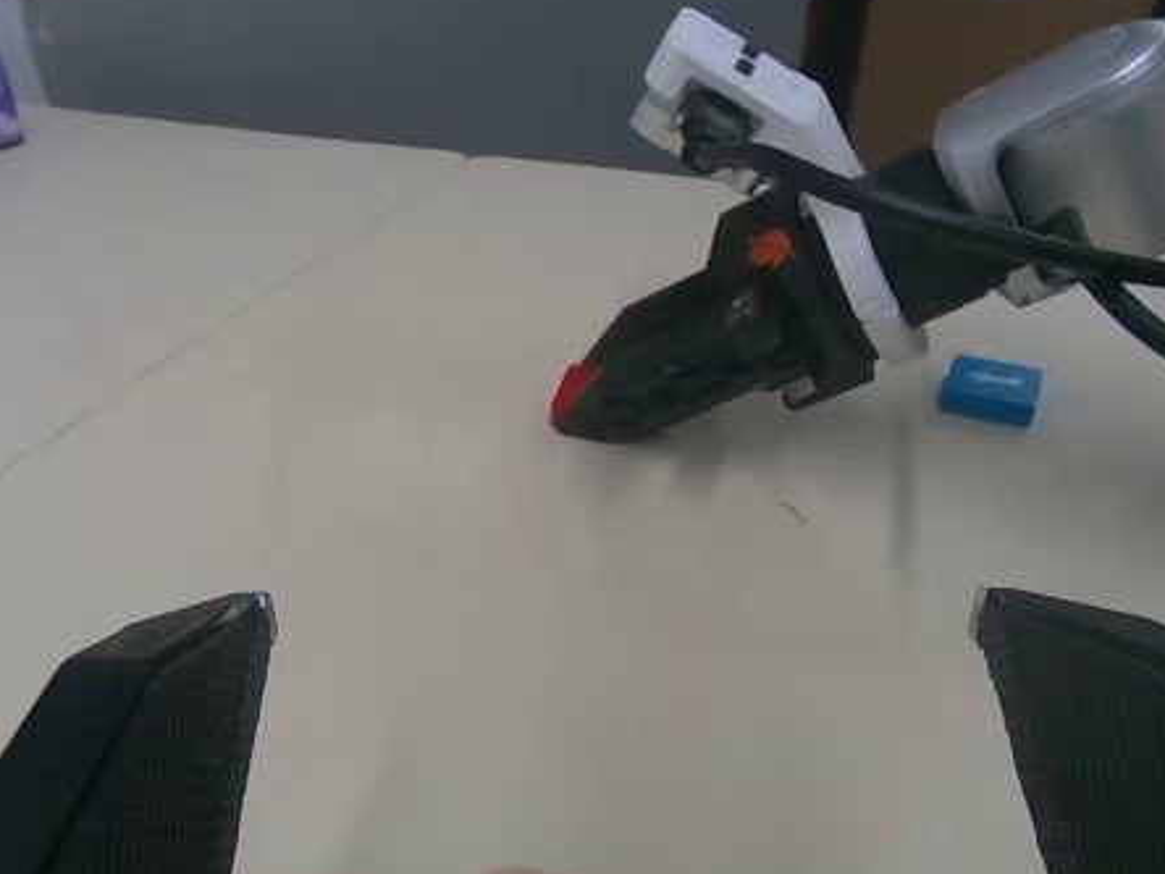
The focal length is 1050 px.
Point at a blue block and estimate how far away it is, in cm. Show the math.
Position in the image: (990, 389)
Edges: (945, 381), (1038, 399)
Span in the image = sqrt((1038 - 945)^2 + (399 - 381)^2) = 95 px
Physical span: about 3.1 cm
Distance from the camera = focal length * physical span / span in the image = 1050 * 3.1 / 95 = 34.3 cm
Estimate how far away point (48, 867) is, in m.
0.06
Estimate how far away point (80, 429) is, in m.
0.35
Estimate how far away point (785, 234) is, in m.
0.29
